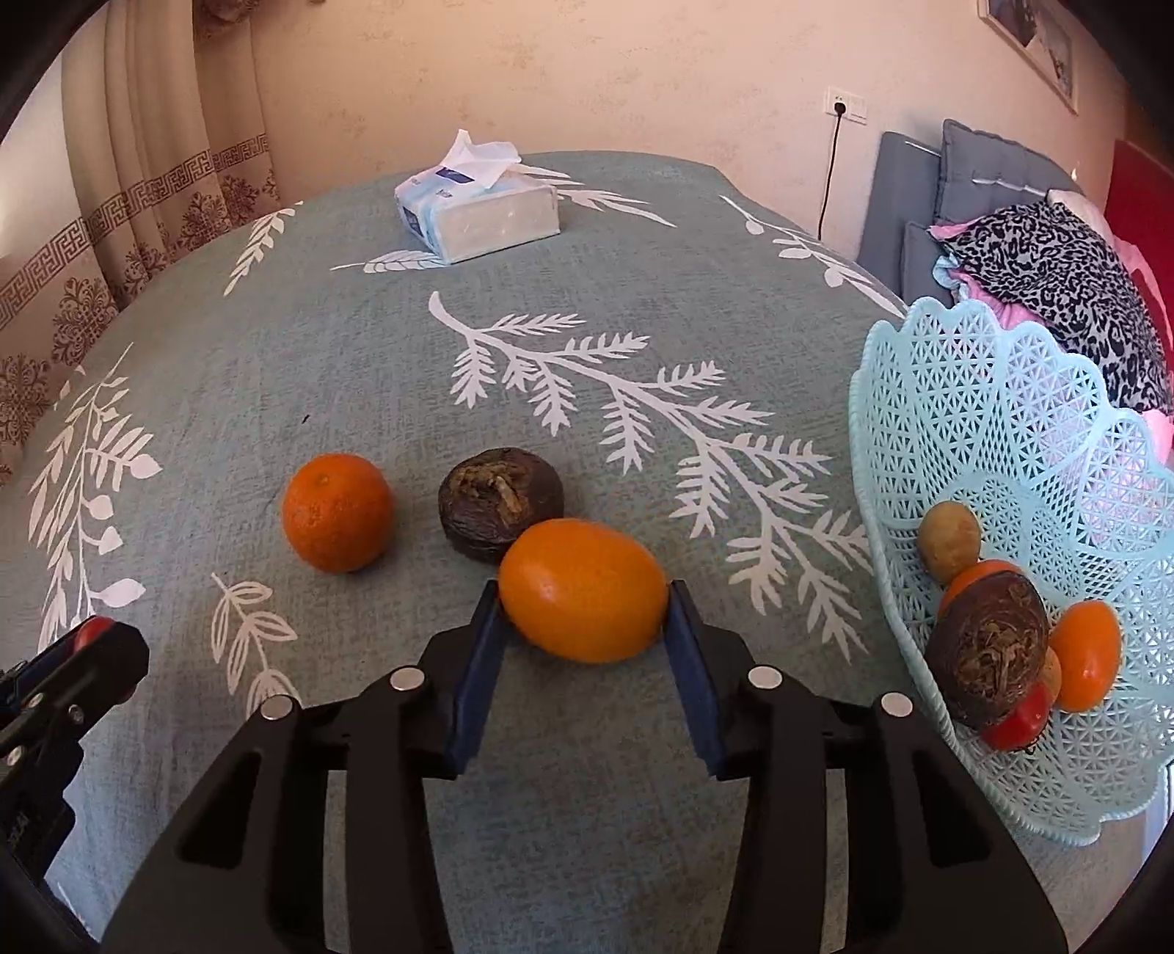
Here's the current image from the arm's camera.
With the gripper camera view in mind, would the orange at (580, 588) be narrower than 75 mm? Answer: yes
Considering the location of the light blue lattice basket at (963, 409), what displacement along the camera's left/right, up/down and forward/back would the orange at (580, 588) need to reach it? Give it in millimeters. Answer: 170 right, 57 up, 43 forward
